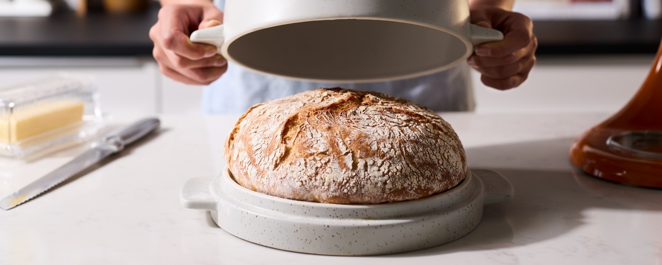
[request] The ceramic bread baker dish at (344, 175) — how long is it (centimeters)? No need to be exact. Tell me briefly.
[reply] Best guess, 28 cm.
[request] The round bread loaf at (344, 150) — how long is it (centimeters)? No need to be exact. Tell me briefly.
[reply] Best guess, 21 cm.
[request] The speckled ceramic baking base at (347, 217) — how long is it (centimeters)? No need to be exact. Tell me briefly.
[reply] Best guess, 28 cm.
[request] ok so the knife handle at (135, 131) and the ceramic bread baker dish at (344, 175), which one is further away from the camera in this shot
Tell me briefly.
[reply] The knife handle, by depth.
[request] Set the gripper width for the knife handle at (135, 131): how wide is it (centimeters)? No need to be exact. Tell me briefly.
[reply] Best guess: 2 cm.
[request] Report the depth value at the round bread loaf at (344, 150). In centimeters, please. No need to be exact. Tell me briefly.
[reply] About 79 cm.
